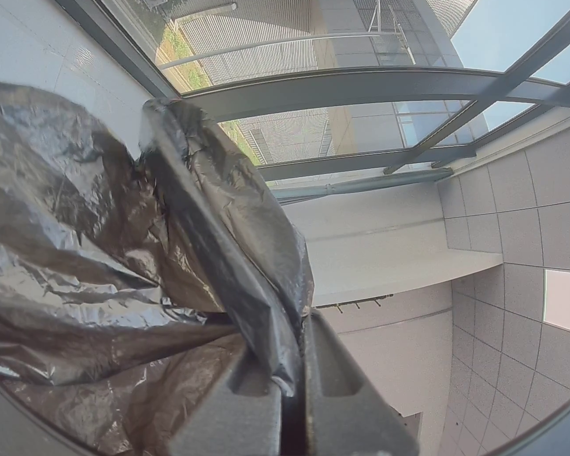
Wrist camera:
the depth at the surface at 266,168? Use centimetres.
209.3 centimetres
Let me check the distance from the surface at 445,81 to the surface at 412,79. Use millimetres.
215 millimetres
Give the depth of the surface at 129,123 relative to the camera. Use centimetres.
71.8 centimetres
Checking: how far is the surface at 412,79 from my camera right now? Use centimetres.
88.8 centimetres
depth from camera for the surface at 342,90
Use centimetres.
88.9 centimetres
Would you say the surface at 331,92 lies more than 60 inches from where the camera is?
nope
